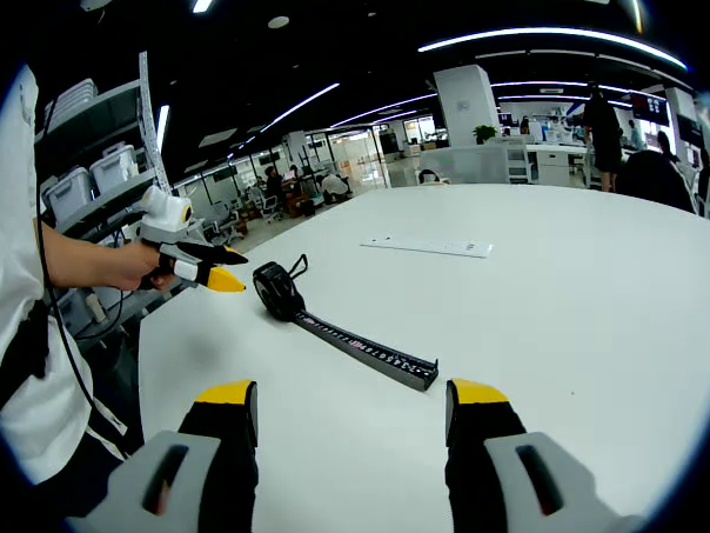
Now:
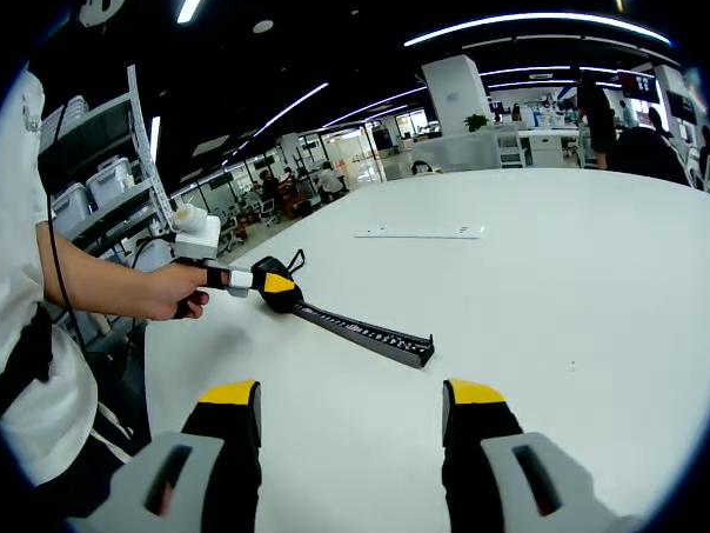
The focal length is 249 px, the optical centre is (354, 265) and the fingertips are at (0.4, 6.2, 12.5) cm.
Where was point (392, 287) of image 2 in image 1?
[396, 303]
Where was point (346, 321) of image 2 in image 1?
[349, 336]
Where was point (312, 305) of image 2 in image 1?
[314, 315]
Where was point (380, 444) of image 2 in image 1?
[380, 462]
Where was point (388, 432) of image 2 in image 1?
[389, 452]
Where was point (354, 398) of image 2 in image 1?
[355, 416]
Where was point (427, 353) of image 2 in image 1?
[431, 376]
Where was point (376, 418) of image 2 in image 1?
[378, 438]
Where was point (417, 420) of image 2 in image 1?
[419, 442]
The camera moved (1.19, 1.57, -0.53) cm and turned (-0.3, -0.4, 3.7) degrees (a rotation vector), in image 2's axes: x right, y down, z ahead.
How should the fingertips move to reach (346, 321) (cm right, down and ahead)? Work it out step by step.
Match in image 1: (349, 336)
Lens distortion: small
Without the rotation = (349, 336) rotated by (0.3, 0.4, -3.7) degrees = (355, 335)
Shift in y = 335 - 321 = 14 px
Pixels from centre = 335 - 265 = 70 px
Depth = (focal length * move down - pixels from centre * move ahead) / shift = (249 * 1.57 - 70 * (-0.53)) / 14 = (390.93 - (-37.1)) / 14 = 428.03 / 14 = 30.6 cm
Right of the camera = (x - centre x) * depth / focal length = (346 - 354) * 30.6 / 249 = -1.0 cm
Down from the camera = (y - centre y) * depth / focal length = (321 - 265) * 30.6 / 249 = 6.9 cm
Offset = (right, down, depth) - fingertips = (-1.0, 6.9, 30.6) - (0.4, 6.2, 12.5) = (-1.4, 0.7, 18.1) cm
Would closing now pinch that exact spot? no
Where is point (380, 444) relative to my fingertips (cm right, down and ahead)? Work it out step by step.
Match in image 1: (380, 462)
Lens distortion: too large to triangulate
Estimated depth ≈ 16.0 cm
Right of the camera ≈ 2.1 cm
Down from the camera ≈ 14.1 cm
Offset = (right, down, depth) - fingertips = (2.1, 14.1, 16.0) - (0.4, 6.2, 12.5) = (1.7, 7.9, 3.5) cm
Would closing now pinch that exact spot? no
